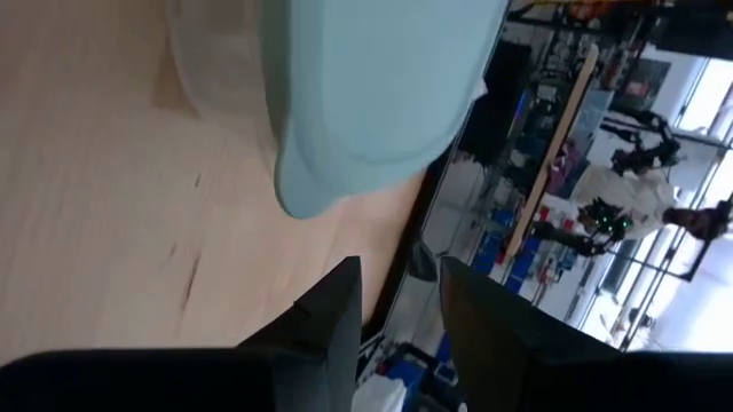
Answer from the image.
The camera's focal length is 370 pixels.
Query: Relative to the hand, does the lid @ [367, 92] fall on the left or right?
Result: left
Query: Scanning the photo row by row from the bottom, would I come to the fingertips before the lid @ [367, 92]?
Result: yes
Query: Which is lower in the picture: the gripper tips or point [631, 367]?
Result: point [631, 367]
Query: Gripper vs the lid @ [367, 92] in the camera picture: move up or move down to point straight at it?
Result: up
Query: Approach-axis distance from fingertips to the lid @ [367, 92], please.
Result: about 0.04 m
